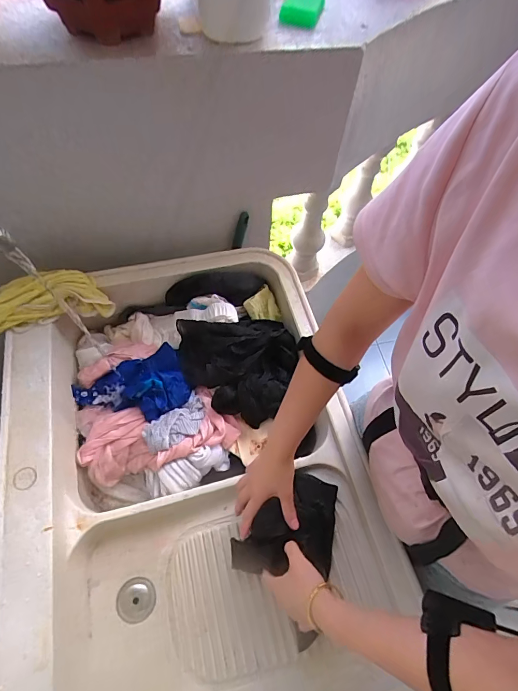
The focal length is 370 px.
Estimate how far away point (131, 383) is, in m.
0.717
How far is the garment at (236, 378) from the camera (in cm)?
75.5
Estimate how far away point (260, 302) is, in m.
0.821
